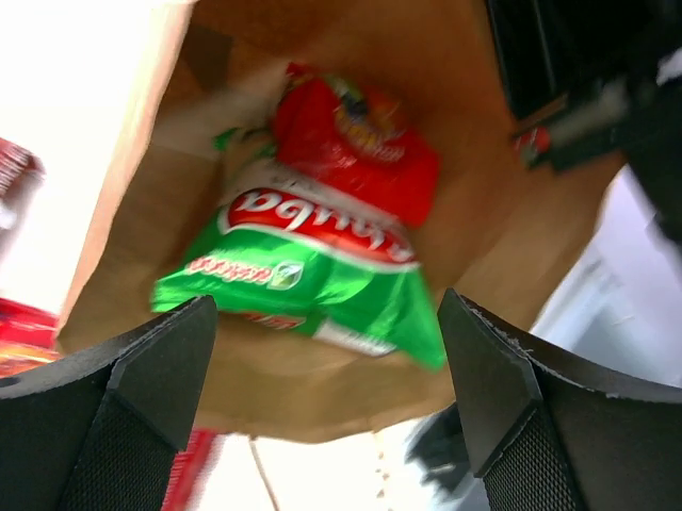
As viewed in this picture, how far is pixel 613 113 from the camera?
4.74 inches

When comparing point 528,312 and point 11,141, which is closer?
point 528,312

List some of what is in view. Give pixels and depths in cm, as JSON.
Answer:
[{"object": "green packet", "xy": [310, 267], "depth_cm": 25.6}]

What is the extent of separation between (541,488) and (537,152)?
0.382 feet

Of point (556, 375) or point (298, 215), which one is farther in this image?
point (298, 215)

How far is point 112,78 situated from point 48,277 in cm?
20.0

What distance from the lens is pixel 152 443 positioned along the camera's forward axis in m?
0.108

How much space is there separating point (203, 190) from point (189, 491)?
24.5 cm

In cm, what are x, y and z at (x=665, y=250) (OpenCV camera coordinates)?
(40.2, -1.0, 52.0)

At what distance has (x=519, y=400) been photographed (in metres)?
0.089

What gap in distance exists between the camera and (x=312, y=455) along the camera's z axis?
0.393m

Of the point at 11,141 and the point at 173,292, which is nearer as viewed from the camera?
the point at 173,292

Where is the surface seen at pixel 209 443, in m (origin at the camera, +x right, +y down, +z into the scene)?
(-0.114, 0.152, 0.338)

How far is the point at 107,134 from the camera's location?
0.385 meters

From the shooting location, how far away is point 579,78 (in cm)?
14.2

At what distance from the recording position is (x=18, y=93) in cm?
36.3

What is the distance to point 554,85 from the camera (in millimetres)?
153

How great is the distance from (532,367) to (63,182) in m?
0.407
